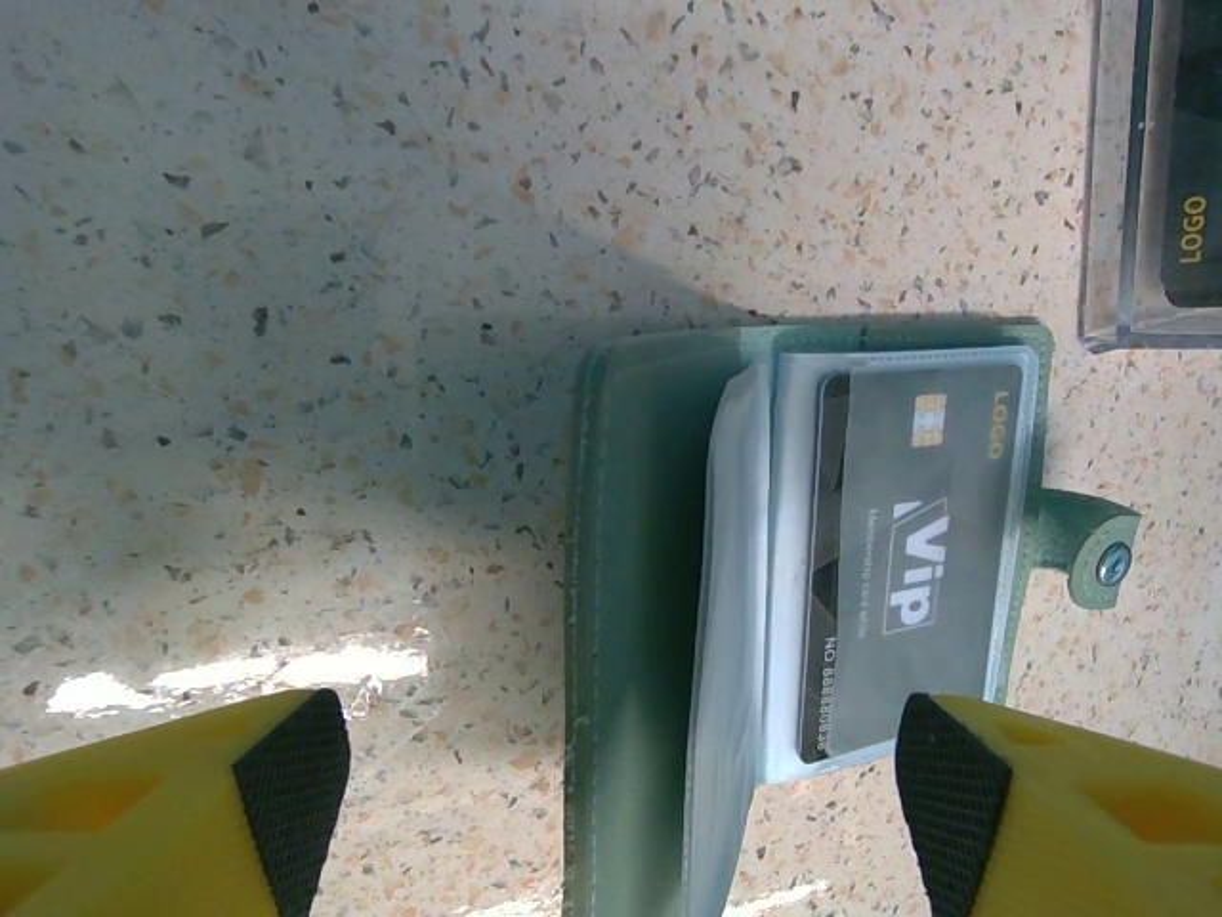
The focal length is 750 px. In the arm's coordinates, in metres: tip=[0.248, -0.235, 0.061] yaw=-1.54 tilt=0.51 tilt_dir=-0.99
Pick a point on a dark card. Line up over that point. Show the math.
Dark card: pixel (917, 554)
Going straight down, the gripper lands at: (505, 591)
Error right in the image ≈ 0.089 m
Error up in the image ≈ -0.002 m
Image right, in the arm's axes = (cos(yaw), sin(yaw)) = (cos(-1.54), sin(-1.54)) = (0.031, -1.000)
Image up, in the arm's axes = (-sin(yaw), cos(yaw)) = (1.000, 0.031)
Move = error right * image right + error up * image up = 0.089 * (0.031, -1.000) + (-0.002) * (1.000, 0.031) = (0.001, -0.089) m
New position = tip + move = (0.248, -0.235) + (0.001, -0.089) = (0.249, -0.324) m
Distance to move = sqrt(0.001^2 + (-0.089)^2) = 0.089 m
Lined up before the move (within 0.02 m)? 0.089 >= 0.02, so no
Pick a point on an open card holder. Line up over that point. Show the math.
Open card holder: pixel (638, 572)
Going straight down, the gripper lands at: (505, 591)
Error right in the image ≈ 0.019 m
Error up in the image ≈ 0.006 m
Image right, in the arm's axes = (cos(yaw), sin(yaw)) = (cos(-1.54), sin(-1.54)) = (0.031, -1.000)
Image up, in the arm's axes = (-sin(yaw), cos(yaw)) = (1.000, 0.031)
Move = error right * image right + error up * image up = 0.019 * (0.031, -1.000) + 0.006 * (1.000, 0.031) = (0.007, -0.019) m
New position = tip + move = (0.248, -0.235) + (0.007, -0.019) = (0.255, -0.254) m
Distance to move = sqrt(0.007^2 + (-0.019)^2) = 0.02025 m
Lined up before the move (within 0.02 m)? 0.02025 >= 0.02, so no
